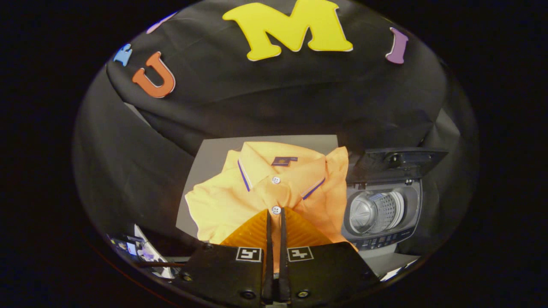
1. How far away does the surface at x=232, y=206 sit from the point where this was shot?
14.7 centimeters.
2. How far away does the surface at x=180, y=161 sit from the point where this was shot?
84.3 centimeters.
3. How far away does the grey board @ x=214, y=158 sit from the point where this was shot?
28.5 centimeters.
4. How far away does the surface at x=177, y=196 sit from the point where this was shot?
78.8 centimeters.
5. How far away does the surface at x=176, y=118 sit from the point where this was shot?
61.1 centimeters.
